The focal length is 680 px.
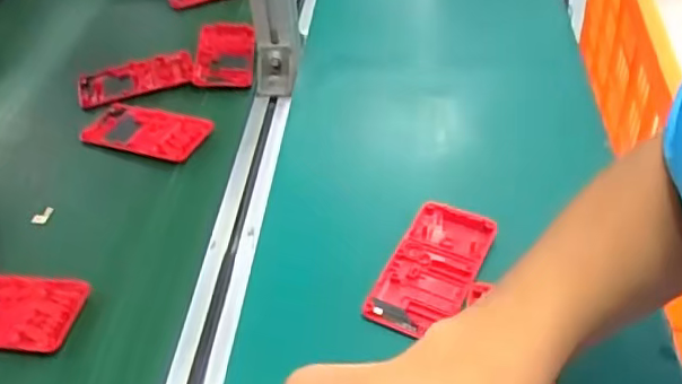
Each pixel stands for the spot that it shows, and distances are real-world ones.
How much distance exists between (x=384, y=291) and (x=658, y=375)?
0.189 metres

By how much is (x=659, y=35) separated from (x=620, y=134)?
15.79 inches

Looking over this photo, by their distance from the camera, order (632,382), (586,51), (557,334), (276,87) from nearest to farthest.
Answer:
(557,334) → (632,382) → (276,87) → (586,51)

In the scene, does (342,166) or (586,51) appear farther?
(342,166)

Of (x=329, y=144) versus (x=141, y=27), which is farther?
(x=329, y=144)

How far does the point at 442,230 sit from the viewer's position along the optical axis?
1.773ft

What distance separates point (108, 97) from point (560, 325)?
553 millimetres

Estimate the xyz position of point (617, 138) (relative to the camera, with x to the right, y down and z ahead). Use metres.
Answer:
(0.340, -0.066, 0.837)

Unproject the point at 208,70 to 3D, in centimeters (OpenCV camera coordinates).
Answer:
(-14.0, -12.8, 71.8)

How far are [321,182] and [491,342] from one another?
1.093 meters

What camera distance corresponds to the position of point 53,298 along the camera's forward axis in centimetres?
50.4

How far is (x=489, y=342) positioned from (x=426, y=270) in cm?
21.1

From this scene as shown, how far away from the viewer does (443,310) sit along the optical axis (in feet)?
1.581

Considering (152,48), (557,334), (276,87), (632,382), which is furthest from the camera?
(152,48)

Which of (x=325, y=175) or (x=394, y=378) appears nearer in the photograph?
(x=394, y=378)

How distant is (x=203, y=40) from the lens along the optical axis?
0.782m

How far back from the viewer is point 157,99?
686mm

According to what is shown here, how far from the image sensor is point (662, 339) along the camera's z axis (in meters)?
0.453

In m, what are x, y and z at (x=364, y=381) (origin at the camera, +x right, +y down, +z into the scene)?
(0.010, 0.084, 0.301)

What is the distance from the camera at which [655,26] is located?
3.683 feet

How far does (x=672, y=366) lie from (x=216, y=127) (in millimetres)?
443

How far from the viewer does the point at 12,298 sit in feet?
1.648

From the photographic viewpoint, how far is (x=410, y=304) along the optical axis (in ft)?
1.588
